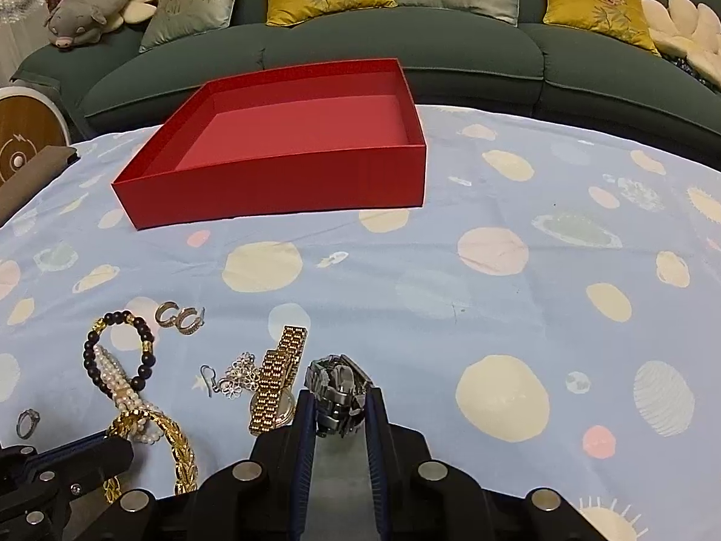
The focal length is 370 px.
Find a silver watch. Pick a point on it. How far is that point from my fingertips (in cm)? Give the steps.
Where the fingertips would meet: at (342, 405), depth ≈ 12.9 cm
Silver watch: at (339, 389), depth ≈ 13.4 cm
Ahead = object depth − fingertip depth = 13.4 − 12.9 = 0.5 cm
Right of the fingertips ≈ -0.1 cm
Down from the fingertips ≈ -0.5 cm
Total distance = √(ahead² + right² + down²) = √(0.5² + (-0.1)² + (-0.5)²) = 0.7 cm
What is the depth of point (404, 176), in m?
0.237
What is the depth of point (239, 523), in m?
0.060
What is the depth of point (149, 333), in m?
0.211
